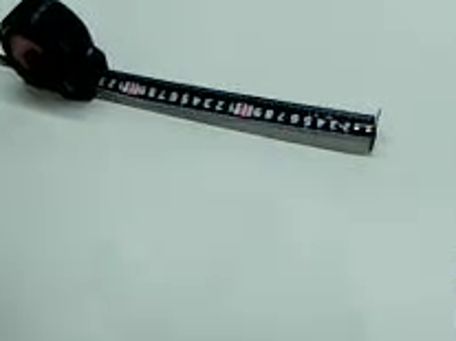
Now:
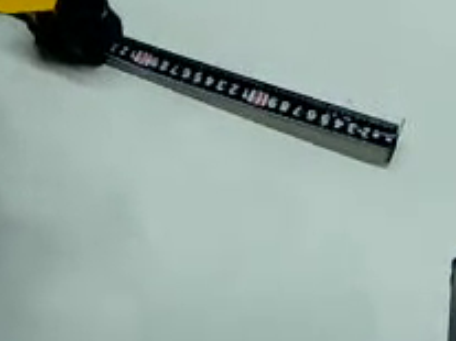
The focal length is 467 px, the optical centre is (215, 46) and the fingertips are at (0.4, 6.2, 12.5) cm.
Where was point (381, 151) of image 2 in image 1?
[363, 142]
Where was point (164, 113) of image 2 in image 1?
[155, 136]
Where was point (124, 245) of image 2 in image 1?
[120, 261]
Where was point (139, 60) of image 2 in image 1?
[128, 90]
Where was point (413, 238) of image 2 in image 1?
[403, 225]
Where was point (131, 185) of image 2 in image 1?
[125, 206]
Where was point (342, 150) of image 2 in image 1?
[326, 146]
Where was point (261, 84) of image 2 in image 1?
[244, 97]
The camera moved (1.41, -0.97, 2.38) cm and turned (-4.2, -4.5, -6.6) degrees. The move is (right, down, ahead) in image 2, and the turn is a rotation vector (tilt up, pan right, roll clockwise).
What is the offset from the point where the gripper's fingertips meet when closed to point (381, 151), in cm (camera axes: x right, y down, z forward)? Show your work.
In image 1: (363, 142)
Lens distortion: noticeable, but triangulation still works here
Without the rotation = (363, 142) rotated by (4.2, 4.5, 6.6) degrees = (392, 128)
Parallax in y = 128 - 151 = -23 px
Pixels from centre = 128 - 46 = 82 px
Depth = (focal length * move down - pixels from centre * move ahead) / parallax = (467 * (-0.97) - 82 * 2.38) / (-23) = (-452.99 - 195.16) / (-23) = -648.15 / (-23) = 28.2 cm
Right of the camera: about 10.7 cm
Down from the camera: about 6.8 cm
From the fingertips = (right, down, depth) - fingertips = (10.7, 6.8, 28.2) - (0.4, 6.2, 12.5) = (10.3, 0.6, 15.7) cm
Between the fingers? no
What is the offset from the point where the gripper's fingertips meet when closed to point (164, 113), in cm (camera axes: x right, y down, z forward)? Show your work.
In image 1: (155, 136)
Lens distortion: small
Without the rotation = (155, 136) rotated by (4.2, 4.5, 6.6) degrees = (185, 95)
Parallax in x = 185 - 164 = 21 px
Pixels from centre = 185 - 215 = -30 px
Depth = (focal length * move right - pixels from centre * move ahead) / parallax = (467 * 1.41 - (-30) * 2.38) / 21 = (658.47 - (-71.4)) / 21 = 729.87 / 21 = 34.8 cm
Right of the camera = (x - centre x) * depth / focal length = (164 - 215) * 34.8 / 467 = -3.8 cm
Down from the camera = (y - centre y) * depth / focal length = (113 - 46) * 34.8 / 467 = 5.0 cm
From the fingertips = (right, down, depth) - fingertips = (-3.8, 5.0, 34.8) - (0.4, 6.2, 12.5) = (-4.2, -1.2, 22.3) cm
Between the fingers? no
